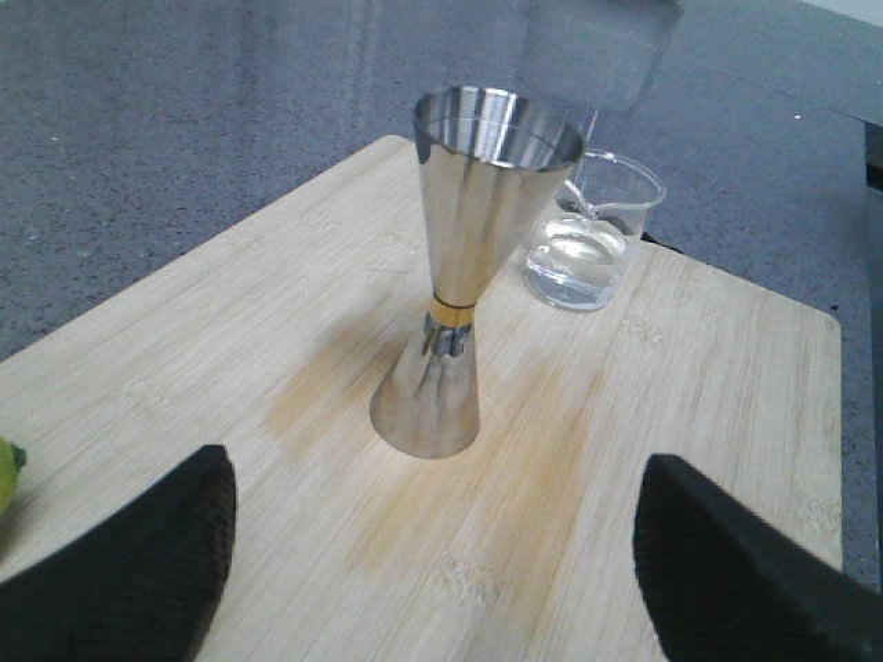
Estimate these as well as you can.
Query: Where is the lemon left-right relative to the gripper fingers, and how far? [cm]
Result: Left 10.9 cm
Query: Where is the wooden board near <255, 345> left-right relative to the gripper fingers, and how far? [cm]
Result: Left 6.9 cm
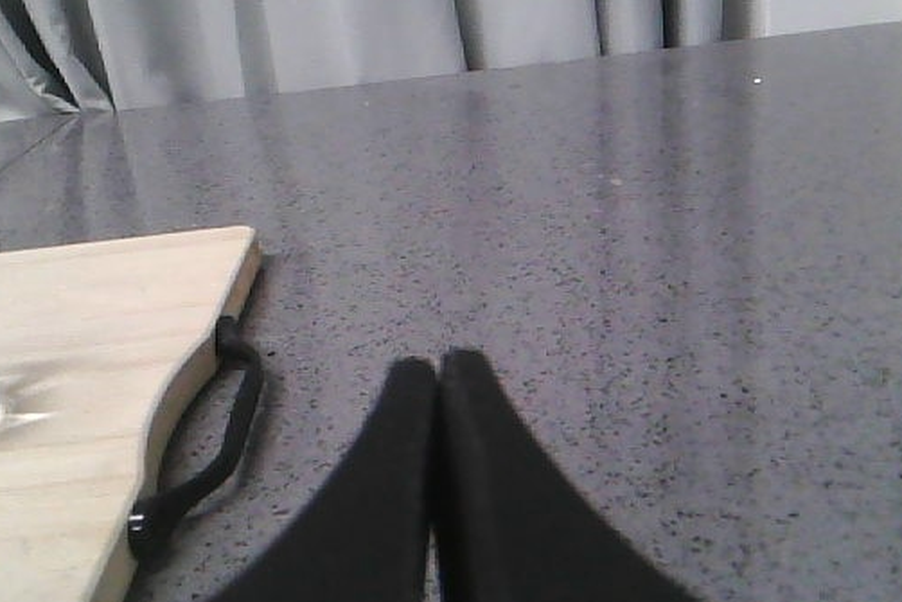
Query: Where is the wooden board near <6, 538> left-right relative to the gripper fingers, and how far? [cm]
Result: Left 11.2 cm
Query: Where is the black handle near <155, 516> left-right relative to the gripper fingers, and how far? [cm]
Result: Left 7.8 cm
